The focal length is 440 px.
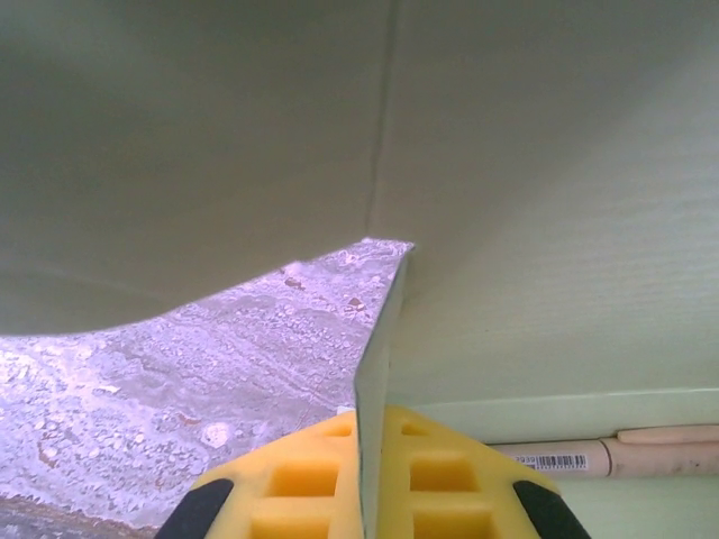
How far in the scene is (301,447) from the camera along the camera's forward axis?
0.073 meters

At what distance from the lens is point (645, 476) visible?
0.486 feet

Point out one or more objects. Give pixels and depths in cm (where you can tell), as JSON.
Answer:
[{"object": "paper box", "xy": [539, 170]}, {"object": "barcode label", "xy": [556, 463], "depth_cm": 14.5}]

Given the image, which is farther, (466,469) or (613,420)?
(613,420)

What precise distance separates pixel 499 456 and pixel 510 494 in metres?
0.011

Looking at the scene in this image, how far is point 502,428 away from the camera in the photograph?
0.153 metres

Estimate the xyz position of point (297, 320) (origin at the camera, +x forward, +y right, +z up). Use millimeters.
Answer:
(210, -32, -24)

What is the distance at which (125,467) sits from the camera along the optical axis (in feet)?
0.530

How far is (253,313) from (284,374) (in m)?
0.038

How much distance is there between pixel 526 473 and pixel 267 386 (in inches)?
5.45

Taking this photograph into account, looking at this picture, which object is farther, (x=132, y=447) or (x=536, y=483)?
(x=132, y=447)

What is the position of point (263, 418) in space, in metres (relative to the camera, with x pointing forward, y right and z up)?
(0.175, -0.041, -0.059)

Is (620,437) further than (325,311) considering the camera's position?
No

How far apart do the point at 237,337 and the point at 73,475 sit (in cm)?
7.8

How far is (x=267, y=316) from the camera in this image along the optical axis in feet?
0.695

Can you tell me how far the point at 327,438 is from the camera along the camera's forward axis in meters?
0.076

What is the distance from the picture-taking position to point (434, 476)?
71 millimetres

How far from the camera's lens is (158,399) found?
0.181 metres
